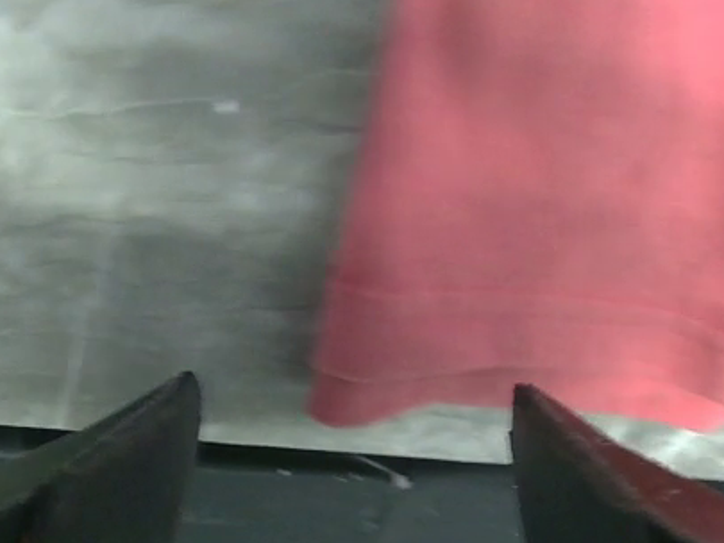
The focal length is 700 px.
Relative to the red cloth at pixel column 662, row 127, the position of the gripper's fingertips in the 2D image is lower.
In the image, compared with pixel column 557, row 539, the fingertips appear higher.
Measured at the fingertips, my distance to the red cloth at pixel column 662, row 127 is 8.8cm.
